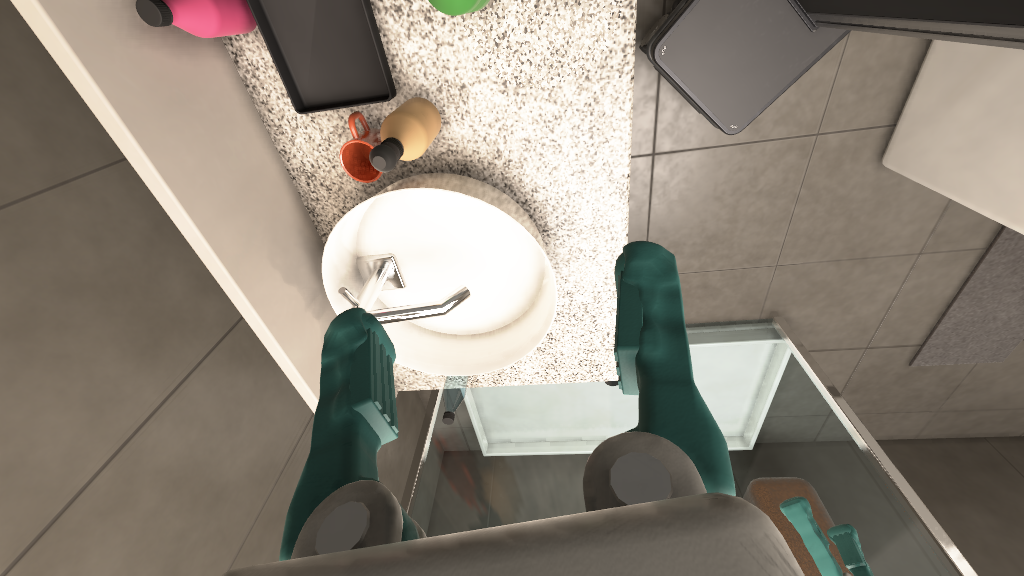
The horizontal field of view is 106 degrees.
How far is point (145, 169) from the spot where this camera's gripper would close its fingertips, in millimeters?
652

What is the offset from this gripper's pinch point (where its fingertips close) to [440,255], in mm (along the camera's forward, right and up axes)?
(753, -157, 78)

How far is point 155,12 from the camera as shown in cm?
48.1

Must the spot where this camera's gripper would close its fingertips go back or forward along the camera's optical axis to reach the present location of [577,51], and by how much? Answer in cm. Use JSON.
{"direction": "forward", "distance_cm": 51.1}

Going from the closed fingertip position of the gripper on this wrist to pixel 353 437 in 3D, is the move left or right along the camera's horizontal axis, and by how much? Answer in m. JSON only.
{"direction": "left", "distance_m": 0.031}

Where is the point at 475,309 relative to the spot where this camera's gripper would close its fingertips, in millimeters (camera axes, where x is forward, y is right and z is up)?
(844, -87, -49)

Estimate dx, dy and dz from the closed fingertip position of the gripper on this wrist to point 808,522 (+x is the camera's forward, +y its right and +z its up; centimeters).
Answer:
(23.1, 27.6, -21.0)

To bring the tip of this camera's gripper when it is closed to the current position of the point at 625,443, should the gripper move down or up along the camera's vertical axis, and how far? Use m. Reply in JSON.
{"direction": "down", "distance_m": 0.022}

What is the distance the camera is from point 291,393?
1.400 metres

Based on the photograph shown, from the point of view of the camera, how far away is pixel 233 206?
645 millimetres

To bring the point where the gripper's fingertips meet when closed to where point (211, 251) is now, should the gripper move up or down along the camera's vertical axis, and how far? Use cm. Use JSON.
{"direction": "up", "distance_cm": 6.1}

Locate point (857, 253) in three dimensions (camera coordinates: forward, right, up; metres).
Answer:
(1.756, 1.567, 0.156)

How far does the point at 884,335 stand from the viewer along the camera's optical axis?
2034 mm

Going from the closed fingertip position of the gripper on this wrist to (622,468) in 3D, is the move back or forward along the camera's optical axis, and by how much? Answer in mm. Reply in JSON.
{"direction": "back", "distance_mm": 61}

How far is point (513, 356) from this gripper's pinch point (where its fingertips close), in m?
0.801

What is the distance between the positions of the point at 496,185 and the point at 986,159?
1.465 m

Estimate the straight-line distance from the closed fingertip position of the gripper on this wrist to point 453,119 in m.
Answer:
0.671

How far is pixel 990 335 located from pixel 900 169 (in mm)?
1342

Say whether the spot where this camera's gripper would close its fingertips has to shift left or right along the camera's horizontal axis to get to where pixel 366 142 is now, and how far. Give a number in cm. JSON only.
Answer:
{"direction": "left", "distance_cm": 24.3}

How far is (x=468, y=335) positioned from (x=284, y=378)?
80.1cm
